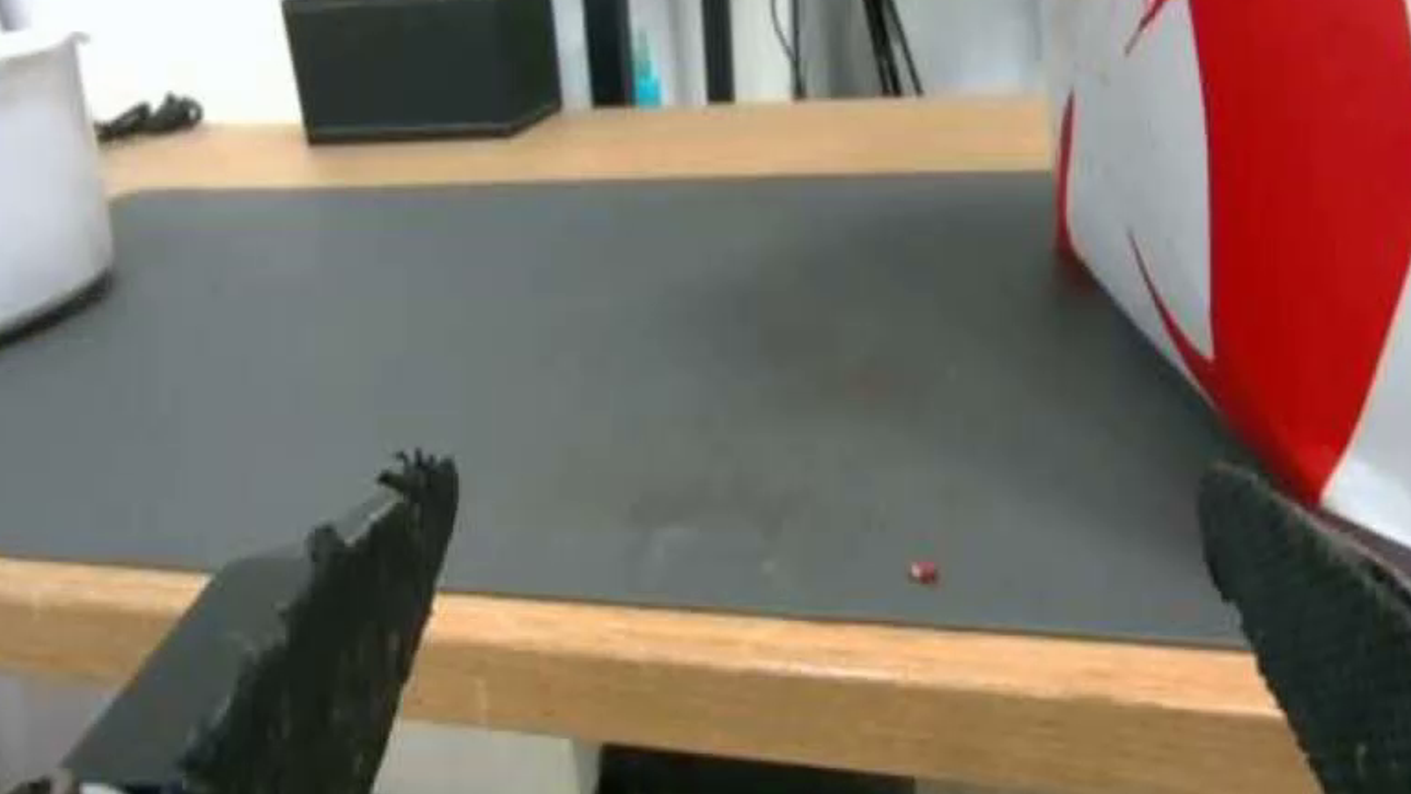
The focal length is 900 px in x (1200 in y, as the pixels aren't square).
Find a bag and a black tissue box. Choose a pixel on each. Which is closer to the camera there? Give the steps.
Bag: pixel (1343, 48), depth ≈ 19.4 cm
Black tissue box: pixel (446, 58), depth ≈ 76.8 cm
Depths: 19.4 < 76.8
Closer to the camera: bag
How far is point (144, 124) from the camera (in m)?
0.910
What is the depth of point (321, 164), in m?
0.745
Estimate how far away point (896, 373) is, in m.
0.364
